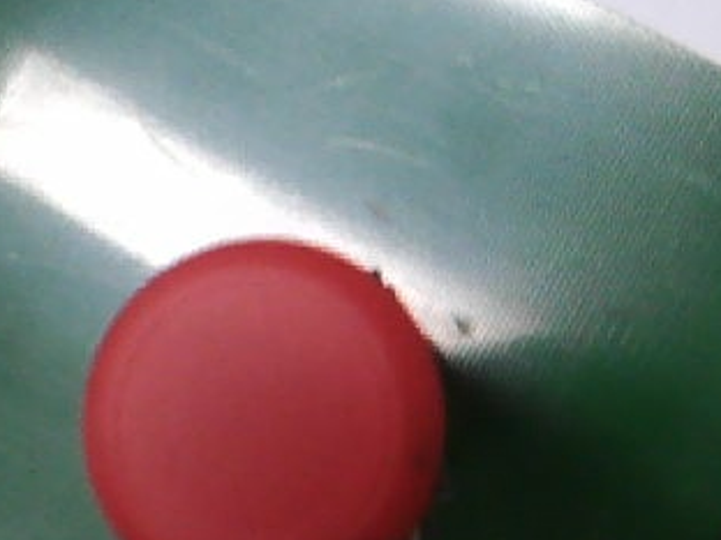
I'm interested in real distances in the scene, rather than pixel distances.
Q1. From the spot at [636, 234], how far is the spot at [671, 144]?
A1. A string stretched from the spot at [636, 234] to the spot at [671, 144] would measure 1.6 centimeters.

Q2. What's the range from the camera to the spot at [250, 386]?
A2. From the look of it, the spot at [250, 386] is 11.6 centimeters from the camera.

Q3. Can you tell how far the spot at [671, 144] is from the camera?
A3. The distance from the camera to the spot at [671, 144] is 18.9 centimeters.

